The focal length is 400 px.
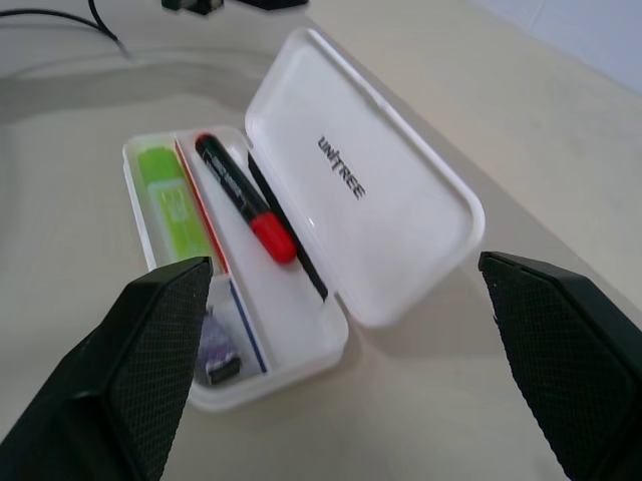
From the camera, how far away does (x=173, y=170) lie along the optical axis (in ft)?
0.921

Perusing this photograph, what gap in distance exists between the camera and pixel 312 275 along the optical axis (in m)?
0.245

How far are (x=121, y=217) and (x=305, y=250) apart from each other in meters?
0.123

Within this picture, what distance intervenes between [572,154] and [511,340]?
1.366 feet

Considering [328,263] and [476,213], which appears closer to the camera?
[476,213]

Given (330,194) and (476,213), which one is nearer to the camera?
(476,213)

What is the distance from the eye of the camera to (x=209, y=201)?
28.3 cm

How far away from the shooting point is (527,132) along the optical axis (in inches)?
17.18

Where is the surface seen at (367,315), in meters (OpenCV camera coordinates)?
(0.027, 0.039, 0.207)

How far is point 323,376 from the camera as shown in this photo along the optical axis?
209 millimetres

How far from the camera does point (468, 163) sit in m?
0.376

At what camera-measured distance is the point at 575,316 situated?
0.067 meters

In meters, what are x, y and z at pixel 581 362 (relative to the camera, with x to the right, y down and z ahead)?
(0.044, 0.020, 0.065)

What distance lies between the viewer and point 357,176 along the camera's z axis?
0.697 ft

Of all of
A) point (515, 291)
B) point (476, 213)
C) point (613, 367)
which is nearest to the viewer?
point (613, 367)

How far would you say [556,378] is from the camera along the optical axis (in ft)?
0.233

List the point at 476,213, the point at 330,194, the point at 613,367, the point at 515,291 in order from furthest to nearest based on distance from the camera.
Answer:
the point at 330,194 > the point at 476,213 > the point at 515,291 > the point at 613,367

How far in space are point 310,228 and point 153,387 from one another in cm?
18.4

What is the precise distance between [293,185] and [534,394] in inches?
7.97

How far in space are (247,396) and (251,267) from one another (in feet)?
0.269

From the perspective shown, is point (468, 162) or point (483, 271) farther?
point (468, 162)

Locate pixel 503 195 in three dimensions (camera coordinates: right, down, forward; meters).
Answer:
(0.165, -0.040, 0.350)

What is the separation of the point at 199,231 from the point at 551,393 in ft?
0.708
